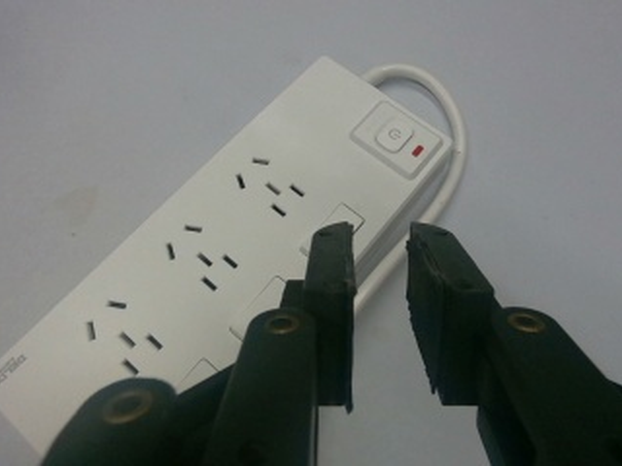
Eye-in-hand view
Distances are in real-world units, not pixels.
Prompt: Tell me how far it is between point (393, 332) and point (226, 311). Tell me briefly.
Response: Best guess: 77 millimeters.

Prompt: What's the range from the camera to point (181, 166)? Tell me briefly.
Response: 234 millimeters, roughly.

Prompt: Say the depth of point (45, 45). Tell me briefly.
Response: Maybe 268 millimeters.

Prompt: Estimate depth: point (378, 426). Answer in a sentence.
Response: It's roughly 184 millimeters from the lens.

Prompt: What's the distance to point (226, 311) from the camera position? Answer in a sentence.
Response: I'd estimate 181 millimeters.

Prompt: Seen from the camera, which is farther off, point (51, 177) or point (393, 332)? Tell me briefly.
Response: Probably point (51, 177).

